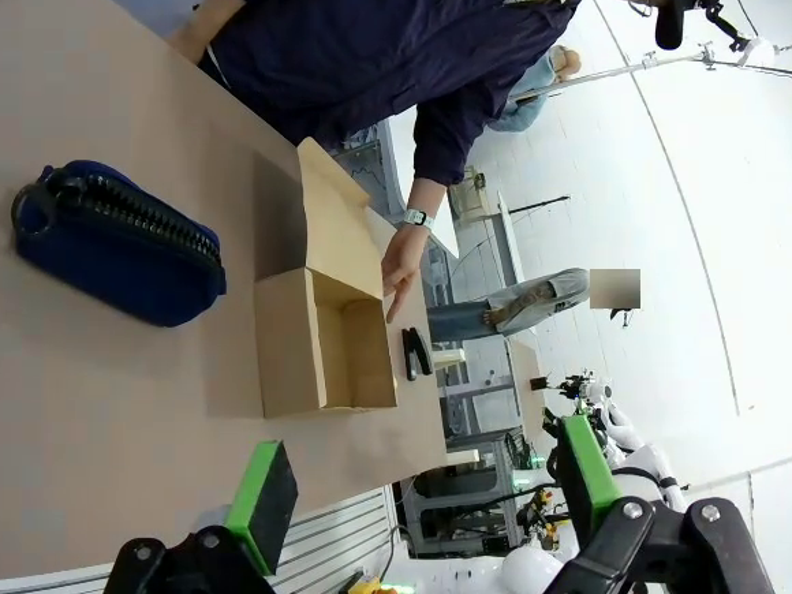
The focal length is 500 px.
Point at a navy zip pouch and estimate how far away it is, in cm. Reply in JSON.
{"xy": [101, 235], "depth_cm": 35.1}
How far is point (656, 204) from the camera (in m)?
4.116
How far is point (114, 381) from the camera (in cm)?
39.4
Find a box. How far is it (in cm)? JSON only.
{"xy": [310, 305], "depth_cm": 60.9}
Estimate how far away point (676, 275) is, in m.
3.919
